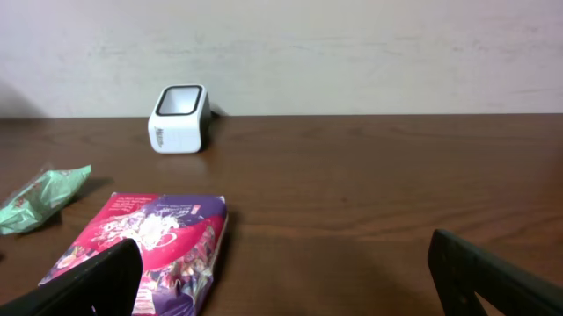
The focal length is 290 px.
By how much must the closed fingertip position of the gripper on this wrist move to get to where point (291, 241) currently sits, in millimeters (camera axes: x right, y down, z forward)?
(14, 59, 219)

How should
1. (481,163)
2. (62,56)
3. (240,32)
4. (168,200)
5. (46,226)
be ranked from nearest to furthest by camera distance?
(168,200) → (46,226) → (481,163) → (240,32) → (62,56)

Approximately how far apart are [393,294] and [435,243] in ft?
0.636

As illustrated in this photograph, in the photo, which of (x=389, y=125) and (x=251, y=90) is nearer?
(x=389, y=125)

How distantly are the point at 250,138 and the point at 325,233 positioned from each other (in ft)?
0.871

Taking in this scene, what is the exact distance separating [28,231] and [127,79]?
37.0 cm

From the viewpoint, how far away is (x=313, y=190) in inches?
15.36

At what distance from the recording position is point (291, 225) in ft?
1.098

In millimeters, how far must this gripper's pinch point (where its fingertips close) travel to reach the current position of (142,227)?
205

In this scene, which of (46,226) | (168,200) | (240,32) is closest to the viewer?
(168,200)

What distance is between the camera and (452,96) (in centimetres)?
56.7

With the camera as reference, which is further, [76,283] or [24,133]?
[24,133]

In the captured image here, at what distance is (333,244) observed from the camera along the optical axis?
12.08 inches

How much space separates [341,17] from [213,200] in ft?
1.339

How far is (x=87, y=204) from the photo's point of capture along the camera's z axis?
0.387m

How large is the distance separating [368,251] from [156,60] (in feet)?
1.762

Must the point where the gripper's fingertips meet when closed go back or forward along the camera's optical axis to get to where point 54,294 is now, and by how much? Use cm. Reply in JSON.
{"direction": "back", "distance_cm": 3.4}

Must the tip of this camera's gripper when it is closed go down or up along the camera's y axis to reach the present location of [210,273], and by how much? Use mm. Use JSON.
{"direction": "down", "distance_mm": 69}

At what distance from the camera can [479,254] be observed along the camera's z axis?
0.075 metres

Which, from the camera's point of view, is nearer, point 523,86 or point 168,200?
point 168,200

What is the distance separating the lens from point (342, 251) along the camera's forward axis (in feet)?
0.979

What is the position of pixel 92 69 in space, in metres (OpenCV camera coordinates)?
(-0.397, -0.186, 0.604)

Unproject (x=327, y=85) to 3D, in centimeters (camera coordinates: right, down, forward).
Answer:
(9.9, -14.4, 57.8)

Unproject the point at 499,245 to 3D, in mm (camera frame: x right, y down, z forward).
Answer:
(230, 93, 295)

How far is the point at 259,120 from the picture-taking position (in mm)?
598

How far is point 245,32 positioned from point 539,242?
1.730 ft

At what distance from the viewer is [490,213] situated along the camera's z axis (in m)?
0.334
